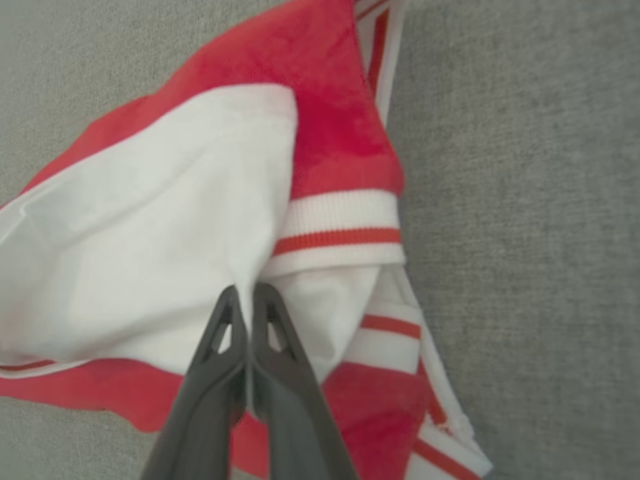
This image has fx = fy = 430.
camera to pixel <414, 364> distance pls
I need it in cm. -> Depth: 10.6 centimeters.
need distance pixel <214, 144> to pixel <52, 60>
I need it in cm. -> 21.0 centimeters or so.
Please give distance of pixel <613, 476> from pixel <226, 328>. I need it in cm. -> I'd say 8.6 centimeters.
